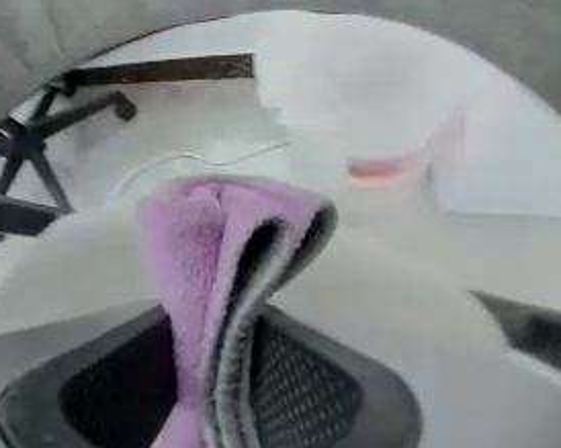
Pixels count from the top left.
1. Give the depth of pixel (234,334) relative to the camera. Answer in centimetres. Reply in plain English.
Pixel (234,334) appears at a camera distance of 9.7cm.
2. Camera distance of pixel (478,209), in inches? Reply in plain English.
Pixel (478,209) has a depth from the camera of 23.7in.
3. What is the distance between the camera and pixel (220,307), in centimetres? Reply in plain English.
Looking through the camera, pixel (220,307) is about 9.4cm away.
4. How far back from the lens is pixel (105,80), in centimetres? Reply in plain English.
The range from the camera to pixel (105,80) is 91.9cm.
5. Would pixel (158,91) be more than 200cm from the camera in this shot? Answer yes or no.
no
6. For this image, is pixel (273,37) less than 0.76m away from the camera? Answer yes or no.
yes
